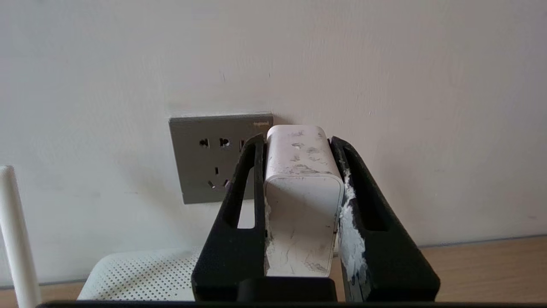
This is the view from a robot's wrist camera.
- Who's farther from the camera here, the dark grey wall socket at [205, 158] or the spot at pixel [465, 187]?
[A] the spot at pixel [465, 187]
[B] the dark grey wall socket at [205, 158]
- A
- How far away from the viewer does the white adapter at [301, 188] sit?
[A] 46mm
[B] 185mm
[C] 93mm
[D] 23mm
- C
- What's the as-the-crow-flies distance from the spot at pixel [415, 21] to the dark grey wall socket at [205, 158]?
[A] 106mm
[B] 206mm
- B
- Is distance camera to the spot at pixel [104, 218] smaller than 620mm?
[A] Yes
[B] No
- A
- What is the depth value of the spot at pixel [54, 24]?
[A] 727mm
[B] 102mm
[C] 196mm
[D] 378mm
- C
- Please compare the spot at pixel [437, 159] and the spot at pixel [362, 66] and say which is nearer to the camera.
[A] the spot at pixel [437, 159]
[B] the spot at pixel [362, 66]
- B
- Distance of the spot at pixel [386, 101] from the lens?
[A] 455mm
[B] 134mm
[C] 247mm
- C
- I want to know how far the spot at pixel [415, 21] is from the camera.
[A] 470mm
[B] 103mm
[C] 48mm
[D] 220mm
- D
